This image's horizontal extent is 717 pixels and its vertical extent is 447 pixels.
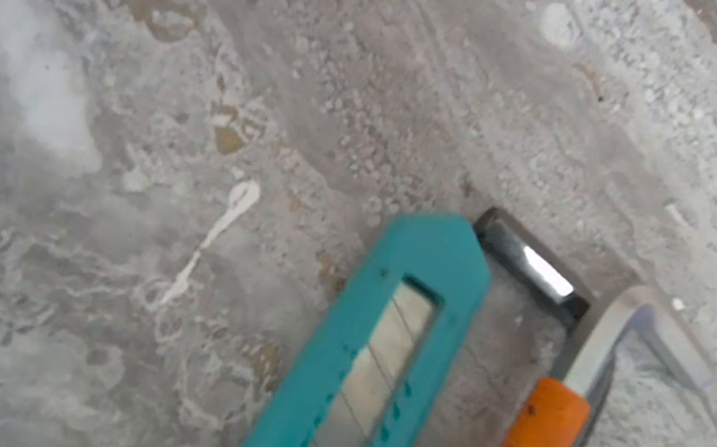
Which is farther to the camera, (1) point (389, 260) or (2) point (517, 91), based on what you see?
(2) point (517, 91)

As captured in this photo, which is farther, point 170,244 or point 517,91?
point 517,91

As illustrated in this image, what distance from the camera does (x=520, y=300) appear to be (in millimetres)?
136

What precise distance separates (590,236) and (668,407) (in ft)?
0.146

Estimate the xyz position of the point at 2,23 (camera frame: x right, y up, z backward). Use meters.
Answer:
(-0.064, 0.033, -0.113)

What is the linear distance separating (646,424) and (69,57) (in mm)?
146

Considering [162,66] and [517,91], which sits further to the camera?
[517,91]

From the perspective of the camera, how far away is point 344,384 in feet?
0.360

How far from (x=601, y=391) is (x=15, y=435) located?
0.377 ft

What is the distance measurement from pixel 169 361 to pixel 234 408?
0.015 m

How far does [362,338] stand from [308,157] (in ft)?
0.122

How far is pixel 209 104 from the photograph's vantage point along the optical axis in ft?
0.400

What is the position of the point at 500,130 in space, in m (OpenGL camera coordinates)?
(0.033, 0.019, -0.142)

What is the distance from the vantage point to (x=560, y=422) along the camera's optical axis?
4.56 inches

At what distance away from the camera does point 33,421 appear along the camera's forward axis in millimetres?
103

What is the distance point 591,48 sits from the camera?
0.504ft

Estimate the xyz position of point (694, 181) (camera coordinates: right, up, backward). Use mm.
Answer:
(88, 10, -158)

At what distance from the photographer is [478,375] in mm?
130

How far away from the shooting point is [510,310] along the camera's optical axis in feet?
0.443

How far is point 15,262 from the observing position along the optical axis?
107 millimetres
